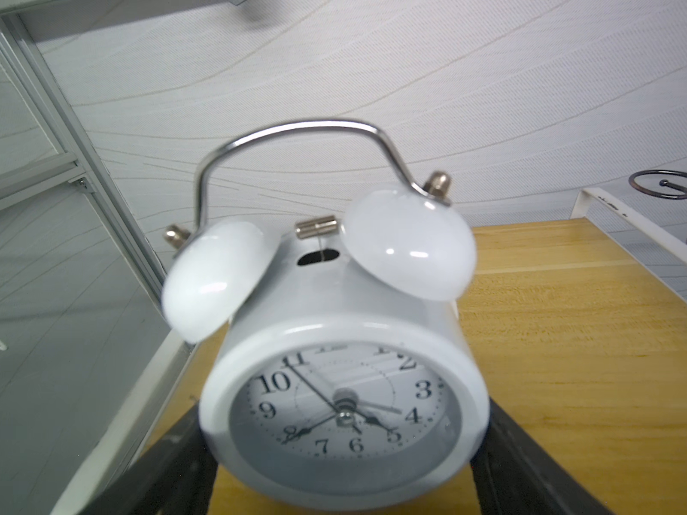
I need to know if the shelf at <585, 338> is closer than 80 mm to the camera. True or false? false
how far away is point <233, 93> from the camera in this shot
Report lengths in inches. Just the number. 14.6
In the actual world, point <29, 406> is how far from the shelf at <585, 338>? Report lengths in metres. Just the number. 0.595
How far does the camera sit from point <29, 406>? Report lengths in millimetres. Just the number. 373
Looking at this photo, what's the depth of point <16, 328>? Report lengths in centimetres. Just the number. 36.1
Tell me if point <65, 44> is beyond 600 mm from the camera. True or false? false
